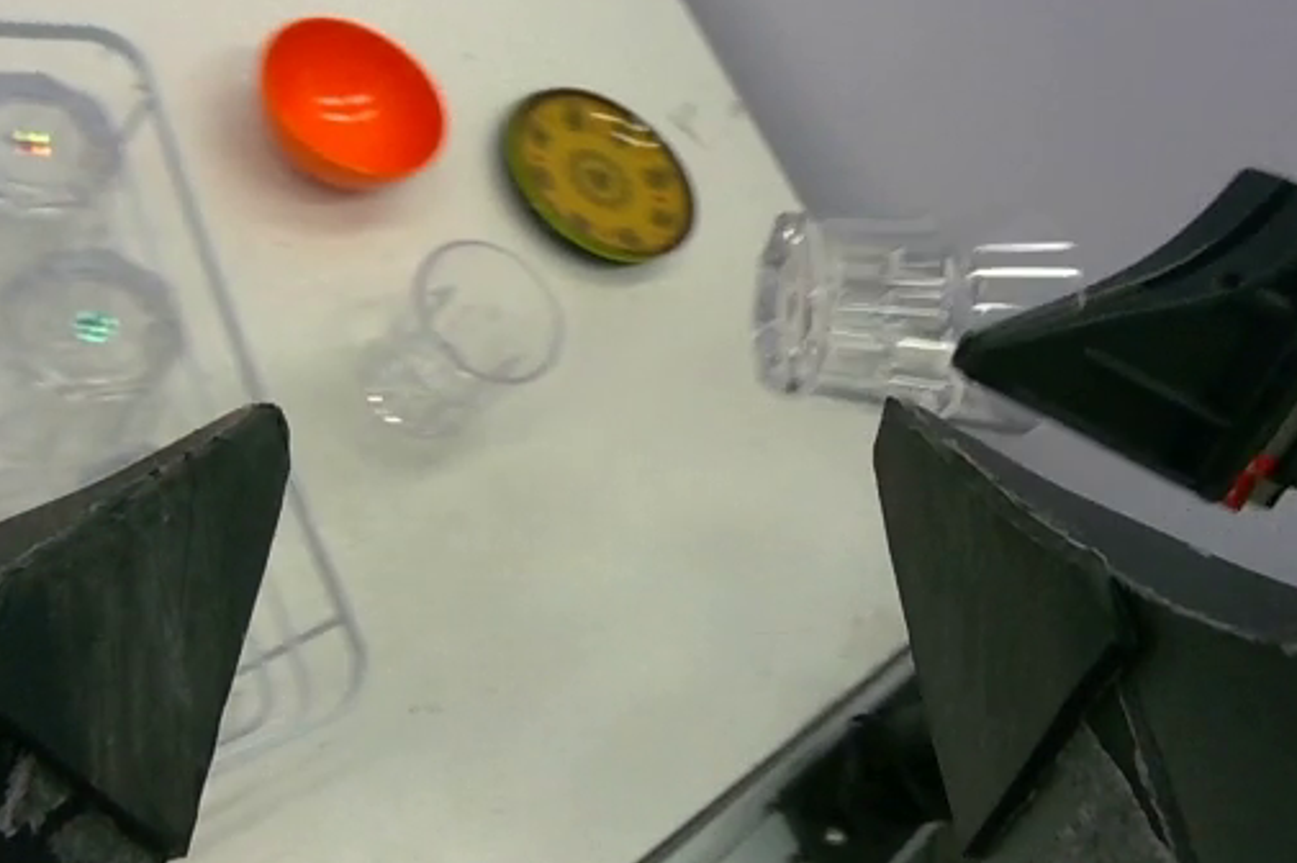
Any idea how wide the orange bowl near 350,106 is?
about 4.3in
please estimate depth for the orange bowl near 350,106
about 23.9in
